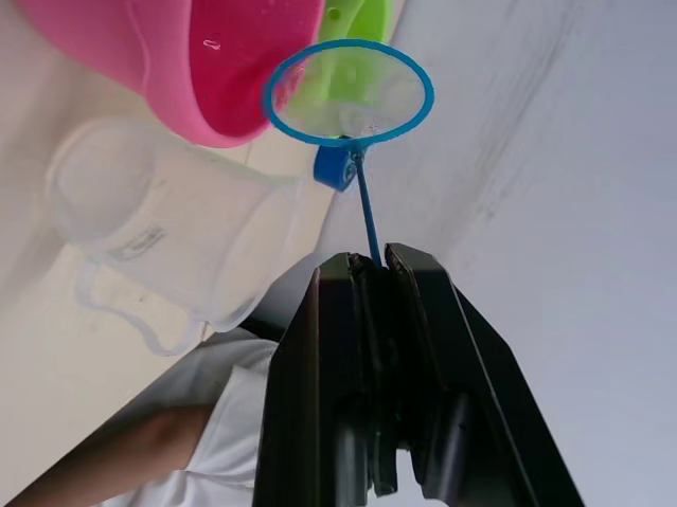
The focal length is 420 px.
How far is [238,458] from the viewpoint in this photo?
721 millimetres

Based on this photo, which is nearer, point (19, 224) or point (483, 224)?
point (19, 224)

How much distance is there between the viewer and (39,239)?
9.19 inches

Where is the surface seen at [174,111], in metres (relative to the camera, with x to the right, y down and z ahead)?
(-0.064, -0.056, 0.161)

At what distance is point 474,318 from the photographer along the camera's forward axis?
0.219 ft

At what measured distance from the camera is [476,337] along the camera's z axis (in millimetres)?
64

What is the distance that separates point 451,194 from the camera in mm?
770

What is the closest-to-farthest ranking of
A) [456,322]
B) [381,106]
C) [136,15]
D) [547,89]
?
[456,322]
[136,15]
[381,106]
[547,89]

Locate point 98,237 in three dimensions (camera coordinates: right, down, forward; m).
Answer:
(-0.135, -0.009, 0.232)

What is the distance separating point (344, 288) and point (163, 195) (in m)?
0.184

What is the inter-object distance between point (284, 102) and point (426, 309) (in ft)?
0.483

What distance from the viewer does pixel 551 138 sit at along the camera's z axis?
68.9 cm

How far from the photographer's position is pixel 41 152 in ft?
0.693

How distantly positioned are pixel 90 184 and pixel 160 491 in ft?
2.120

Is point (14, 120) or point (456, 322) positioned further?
point (14, 120)

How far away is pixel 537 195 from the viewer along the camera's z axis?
2.365 ft

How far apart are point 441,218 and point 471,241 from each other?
72 mm

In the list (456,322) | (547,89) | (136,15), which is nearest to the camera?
(456,322)

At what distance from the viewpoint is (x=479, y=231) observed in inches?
30.27

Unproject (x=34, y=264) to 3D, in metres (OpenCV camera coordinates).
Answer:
(-0.176, 0.006, 0.238)

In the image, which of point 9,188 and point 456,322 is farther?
point 9,188

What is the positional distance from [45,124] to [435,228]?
2.224 feet

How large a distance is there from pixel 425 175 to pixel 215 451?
0.610 metres
